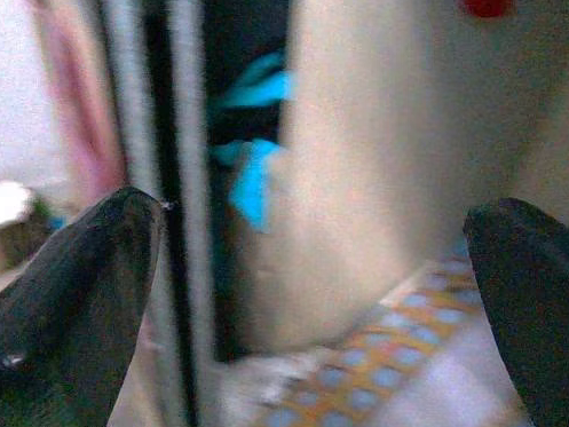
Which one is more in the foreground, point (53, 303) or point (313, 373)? point (53, 303)
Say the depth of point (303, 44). about 0.352 m
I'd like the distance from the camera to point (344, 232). about 0.519 m
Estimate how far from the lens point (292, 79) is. about 0.372 m
